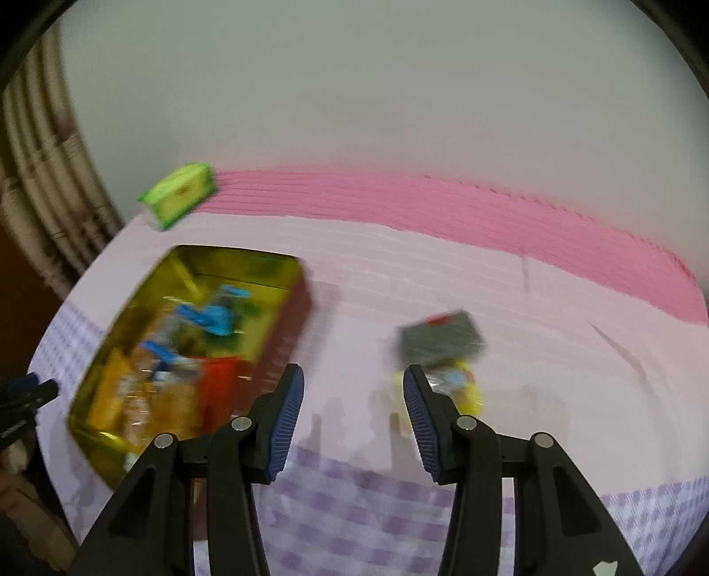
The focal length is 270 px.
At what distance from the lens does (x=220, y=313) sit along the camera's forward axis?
9.45 inches

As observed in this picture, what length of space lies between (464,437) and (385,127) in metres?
0.421

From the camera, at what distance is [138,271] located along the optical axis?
0.327 m

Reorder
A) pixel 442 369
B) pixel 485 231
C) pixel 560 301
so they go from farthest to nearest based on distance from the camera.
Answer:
pixel 485 231
pixel 560 301
pixel 442 369

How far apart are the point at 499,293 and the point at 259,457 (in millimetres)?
265

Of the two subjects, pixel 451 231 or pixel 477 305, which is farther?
pixel 451 231

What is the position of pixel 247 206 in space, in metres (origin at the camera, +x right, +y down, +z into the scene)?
(-0.170, -0.150, 0.397)

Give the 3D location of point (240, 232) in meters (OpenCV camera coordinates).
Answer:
(-0.158, -0.093, 0.352)

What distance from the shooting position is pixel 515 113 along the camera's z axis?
26.9 cm

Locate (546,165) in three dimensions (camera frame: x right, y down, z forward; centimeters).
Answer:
(29.7, -20.6, 30.4)

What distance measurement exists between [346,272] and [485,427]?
230 mm

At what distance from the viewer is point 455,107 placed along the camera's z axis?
299 mm

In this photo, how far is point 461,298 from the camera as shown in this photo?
0.834 feet

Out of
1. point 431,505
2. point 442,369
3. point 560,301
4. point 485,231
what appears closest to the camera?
point 431,505

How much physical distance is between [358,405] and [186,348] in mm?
172

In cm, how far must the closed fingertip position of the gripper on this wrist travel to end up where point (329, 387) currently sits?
8.8

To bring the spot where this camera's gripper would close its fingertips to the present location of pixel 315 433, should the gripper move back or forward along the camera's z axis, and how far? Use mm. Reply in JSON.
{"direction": "forward", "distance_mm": 56}

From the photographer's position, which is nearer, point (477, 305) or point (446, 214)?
point (477, 305)

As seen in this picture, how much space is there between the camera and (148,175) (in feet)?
1.854

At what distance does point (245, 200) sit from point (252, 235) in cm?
11.5

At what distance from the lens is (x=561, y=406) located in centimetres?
17.3

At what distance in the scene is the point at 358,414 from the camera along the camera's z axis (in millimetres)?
193

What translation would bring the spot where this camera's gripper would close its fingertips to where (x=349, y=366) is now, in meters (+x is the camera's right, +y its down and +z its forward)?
(-0.004, 0.018, 0.090)

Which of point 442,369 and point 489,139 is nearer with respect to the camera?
point 442,369

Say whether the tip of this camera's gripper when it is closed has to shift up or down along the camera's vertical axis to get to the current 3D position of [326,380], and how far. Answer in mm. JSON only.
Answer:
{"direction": "down", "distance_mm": 29}

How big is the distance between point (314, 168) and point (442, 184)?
0.744 feet

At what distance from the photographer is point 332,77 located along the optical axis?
1.023 feet
